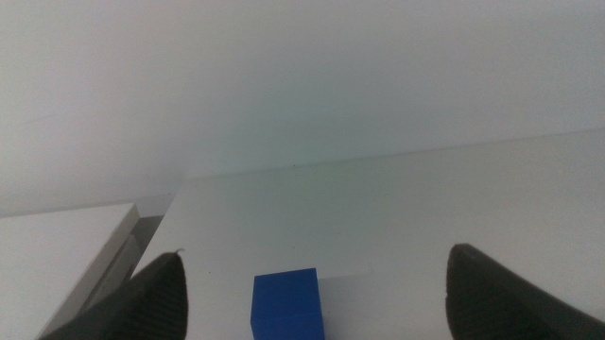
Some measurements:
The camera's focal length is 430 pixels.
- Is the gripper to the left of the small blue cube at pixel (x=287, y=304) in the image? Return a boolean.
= false
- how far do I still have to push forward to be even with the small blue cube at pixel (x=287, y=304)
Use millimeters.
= 153
